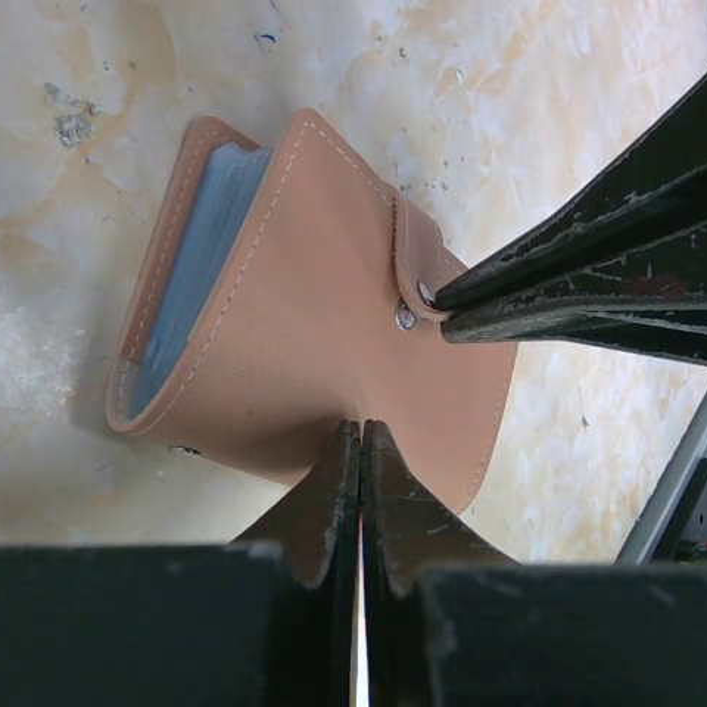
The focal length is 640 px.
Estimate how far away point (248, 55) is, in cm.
15.5
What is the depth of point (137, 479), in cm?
13.7
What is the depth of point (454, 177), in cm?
21.6
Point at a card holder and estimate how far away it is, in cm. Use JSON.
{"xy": [312, 346], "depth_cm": 13.7}
